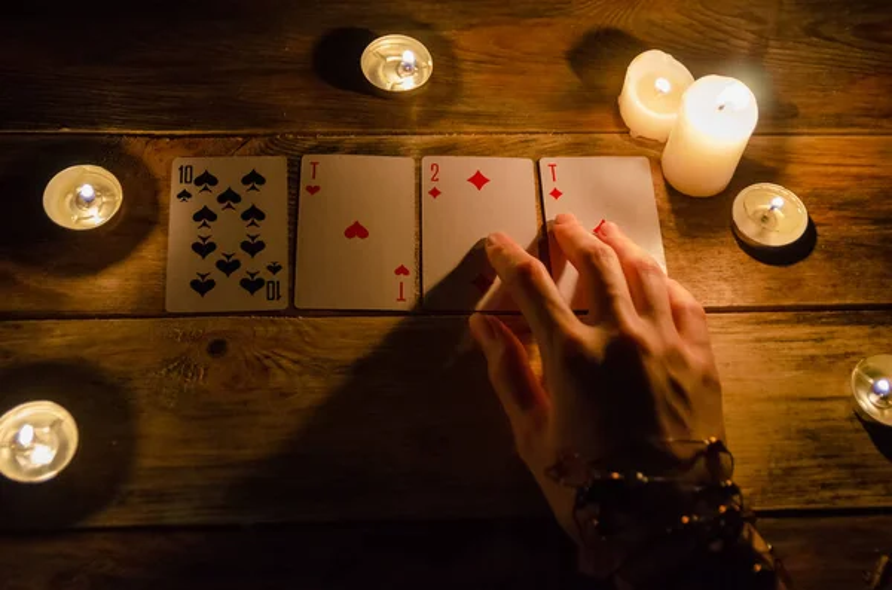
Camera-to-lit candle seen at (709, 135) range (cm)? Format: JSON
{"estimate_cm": 59.2}
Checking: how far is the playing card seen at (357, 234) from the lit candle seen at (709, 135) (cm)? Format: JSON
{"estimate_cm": 19.2}
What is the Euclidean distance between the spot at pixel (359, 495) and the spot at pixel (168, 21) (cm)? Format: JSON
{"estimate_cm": 30.2}
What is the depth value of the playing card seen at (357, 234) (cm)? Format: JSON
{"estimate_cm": 61.1}
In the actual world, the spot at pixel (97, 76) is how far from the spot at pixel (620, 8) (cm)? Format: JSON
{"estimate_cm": 30.7}
